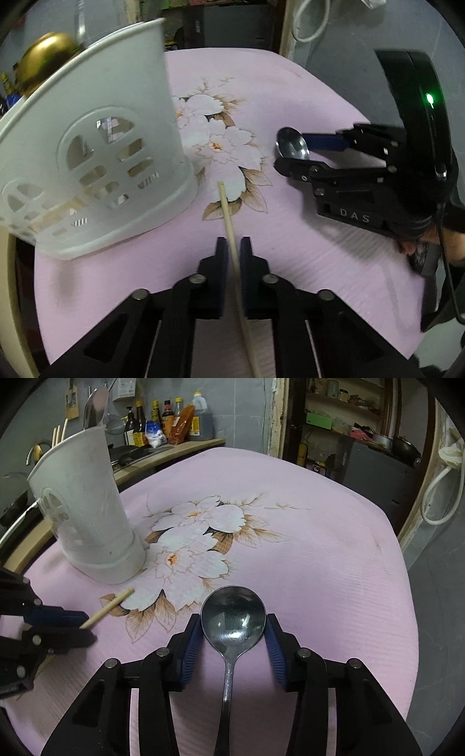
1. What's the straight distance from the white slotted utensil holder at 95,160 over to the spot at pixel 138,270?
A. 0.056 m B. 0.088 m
B
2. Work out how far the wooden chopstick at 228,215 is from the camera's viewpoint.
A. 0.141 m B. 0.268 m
A
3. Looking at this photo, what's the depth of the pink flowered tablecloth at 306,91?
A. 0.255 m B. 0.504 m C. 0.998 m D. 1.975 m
A
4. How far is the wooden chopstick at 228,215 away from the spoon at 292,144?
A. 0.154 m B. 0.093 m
B
